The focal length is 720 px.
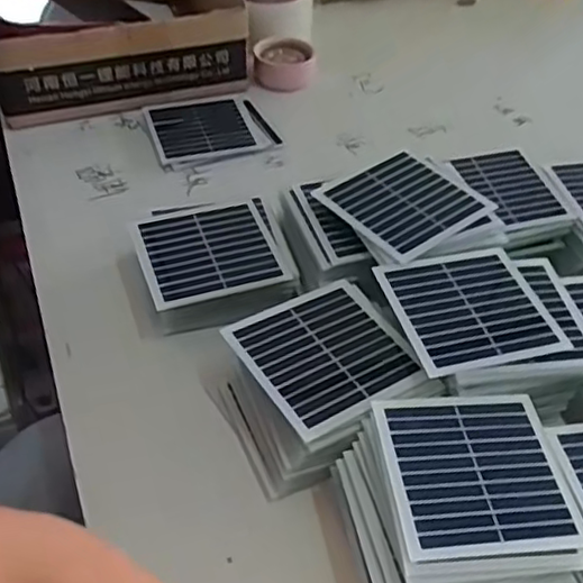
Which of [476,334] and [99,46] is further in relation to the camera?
[99,46]

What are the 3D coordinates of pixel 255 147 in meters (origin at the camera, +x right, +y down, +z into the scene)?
(-0.031, -0.124, 0.625)

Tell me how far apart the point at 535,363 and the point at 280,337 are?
0.475 feet

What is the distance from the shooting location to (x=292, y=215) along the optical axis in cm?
51.7

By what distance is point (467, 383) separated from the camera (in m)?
0.39

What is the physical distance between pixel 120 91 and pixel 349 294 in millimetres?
324

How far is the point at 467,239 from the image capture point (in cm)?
46.7

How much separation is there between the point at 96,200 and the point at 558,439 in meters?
0.38

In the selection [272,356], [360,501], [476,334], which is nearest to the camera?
[360,501]

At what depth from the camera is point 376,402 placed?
14.95 inches

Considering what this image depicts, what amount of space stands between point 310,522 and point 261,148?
0.35 metres

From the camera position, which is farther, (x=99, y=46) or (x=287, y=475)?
(x=99, y=46)

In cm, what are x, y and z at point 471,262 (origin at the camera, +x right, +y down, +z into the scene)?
(11.5, -1.9, 45.6)

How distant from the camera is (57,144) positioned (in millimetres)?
624

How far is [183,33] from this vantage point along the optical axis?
0.63 metres

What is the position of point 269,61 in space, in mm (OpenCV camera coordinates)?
(-22, -226, 715)

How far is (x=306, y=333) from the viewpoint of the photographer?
41.5 cm

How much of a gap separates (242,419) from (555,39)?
2.350 ft

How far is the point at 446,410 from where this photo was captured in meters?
0.37

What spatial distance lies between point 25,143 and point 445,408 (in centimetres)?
44.2

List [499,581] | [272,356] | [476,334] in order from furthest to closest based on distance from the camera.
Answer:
[476,334] → [272,356] → [499,581]

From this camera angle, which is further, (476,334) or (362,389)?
(476,334)

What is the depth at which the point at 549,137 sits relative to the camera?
0.69 meters
